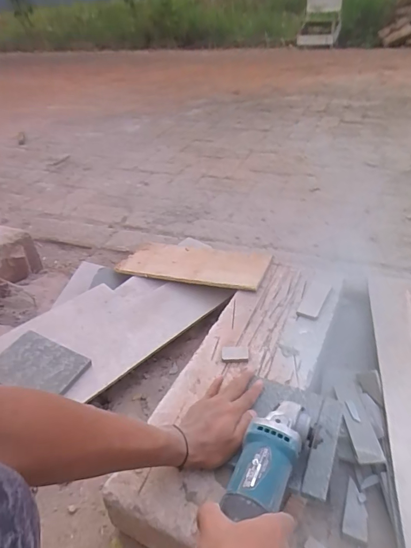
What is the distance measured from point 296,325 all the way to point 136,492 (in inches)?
15.33

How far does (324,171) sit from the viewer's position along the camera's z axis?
146.0 cm

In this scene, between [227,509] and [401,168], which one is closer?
[227,509]

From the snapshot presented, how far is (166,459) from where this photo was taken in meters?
0.437

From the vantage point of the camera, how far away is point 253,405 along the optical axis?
0.550 meters

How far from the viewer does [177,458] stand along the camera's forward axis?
445 mm

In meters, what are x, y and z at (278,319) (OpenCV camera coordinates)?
(0.140, 0.087, 0.733)

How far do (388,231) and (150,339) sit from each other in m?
0.765

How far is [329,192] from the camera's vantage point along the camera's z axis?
1.294 metres

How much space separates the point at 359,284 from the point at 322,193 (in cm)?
51.1

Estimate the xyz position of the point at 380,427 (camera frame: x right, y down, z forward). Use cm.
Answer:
(27.5, 24.2, 60.0)

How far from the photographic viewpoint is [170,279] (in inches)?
34.39

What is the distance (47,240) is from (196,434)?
90.4cm

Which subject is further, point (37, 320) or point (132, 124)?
point (132, 124)

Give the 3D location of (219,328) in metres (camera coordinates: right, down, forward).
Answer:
(0.026, 0.103, 0.724)

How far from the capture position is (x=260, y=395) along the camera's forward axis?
56.8 cm

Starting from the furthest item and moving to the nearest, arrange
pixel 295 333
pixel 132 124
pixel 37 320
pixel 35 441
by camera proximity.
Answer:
pixel 132 124
pixel 37 320
pixel 295 333
pixel 35 441

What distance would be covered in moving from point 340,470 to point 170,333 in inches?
14.50

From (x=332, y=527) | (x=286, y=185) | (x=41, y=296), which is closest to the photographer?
(x=332, y=527)

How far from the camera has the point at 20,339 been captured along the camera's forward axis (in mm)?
714

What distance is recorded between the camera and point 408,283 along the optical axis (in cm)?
89.2

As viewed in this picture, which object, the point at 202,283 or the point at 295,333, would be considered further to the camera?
the point at 202,283

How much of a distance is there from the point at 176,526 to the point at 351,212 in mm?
1005
